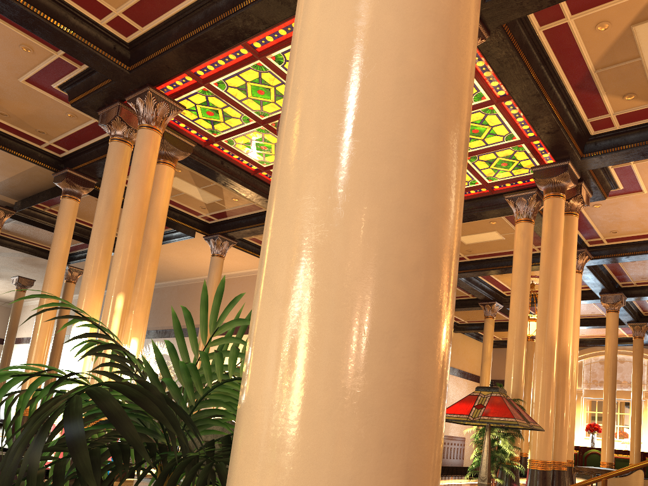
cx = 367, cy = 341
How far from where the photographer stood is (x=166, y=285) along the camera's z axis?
72.8 feet

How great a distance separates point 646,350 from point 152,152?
21769mm

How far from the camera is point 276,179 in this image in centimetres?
92

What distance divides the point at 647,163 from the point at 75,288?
946 inches

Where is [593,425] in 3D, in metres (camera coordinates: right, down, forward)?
(9.00, 3.34, 21.74)

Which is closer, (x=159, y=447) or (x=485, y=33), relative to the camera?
(x=159, y=447)

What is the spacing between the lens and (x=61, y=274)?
1144cm

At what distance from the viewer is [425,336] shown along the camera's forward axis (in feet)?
2.73

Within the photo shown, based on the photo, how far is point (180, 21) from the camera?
722 cm

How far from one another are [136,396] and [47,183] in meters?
15.0

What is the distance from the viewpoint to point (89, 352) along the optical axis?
50.2 inches

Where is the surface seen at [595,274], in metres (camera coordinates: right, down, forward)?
(6.24, -1.81, 15.08)

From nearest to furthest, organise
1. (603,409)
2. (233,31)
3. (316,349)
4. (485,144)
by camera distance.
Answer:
(316,349) < (233,31) < (485,144) < (603,409)

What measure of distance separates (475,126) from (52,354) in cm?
1666

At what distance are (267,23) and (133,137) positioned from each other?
3.52m

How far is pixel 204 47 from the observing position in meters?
7.30

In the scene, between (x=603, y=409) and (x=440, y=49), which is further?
(x=603, y=409)

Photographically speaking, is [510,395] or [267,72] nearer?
[267,72]

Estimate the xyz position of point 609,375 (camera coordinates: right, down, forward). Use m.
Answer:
(7.12, 1.01, 16.16)

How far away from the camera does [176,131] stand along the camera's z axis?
32.9 feet

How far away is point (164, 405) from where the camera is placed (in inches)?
42.3

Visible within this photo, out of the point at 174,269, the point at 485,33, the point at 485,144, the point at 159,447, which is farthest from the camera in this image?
the point at 174,269

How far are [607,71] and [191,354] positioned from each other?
16.7 m
